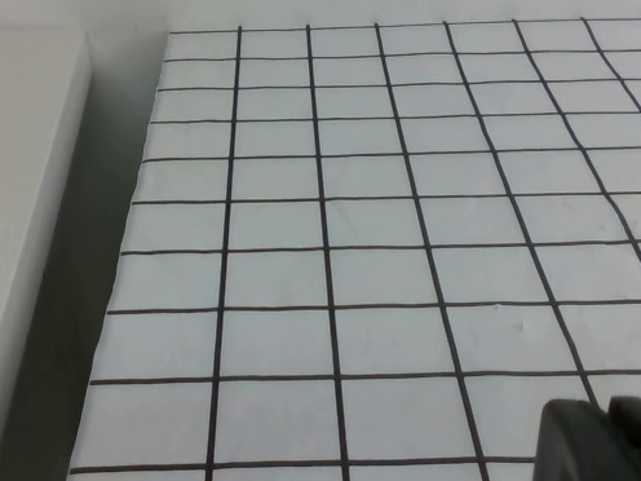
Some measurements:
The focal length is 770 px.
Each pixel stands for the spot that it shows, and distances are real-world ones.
Distance, the spot at <614, 167> to the spot at <215, 10>? A rough figure will do. Write numbers in words.
twelve inches
camera to the spot at <383, 80> distance pls
A rough figure will do. Write numbers in words.
twenty-one inches
I'd like the distance from the camera to the spot at <584, 49>. A rough figure will do. Write numbers in words.
twenty-two inches
